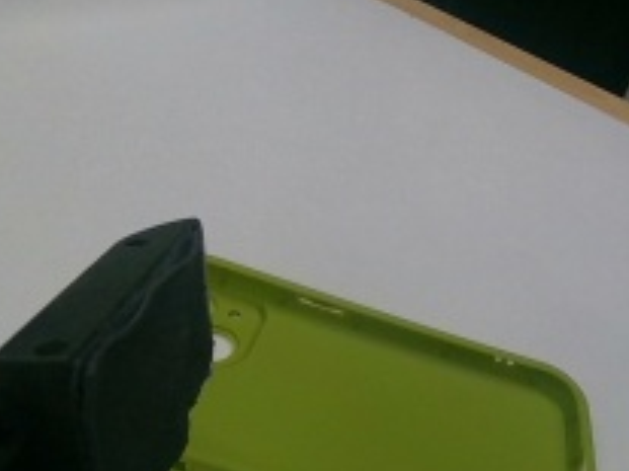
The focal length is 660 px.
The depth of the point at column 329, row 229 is 28.0 cm.
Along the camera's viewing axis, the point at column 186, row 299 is 8.9 cm out.
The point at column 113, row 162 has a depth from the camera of 28.9 cm.
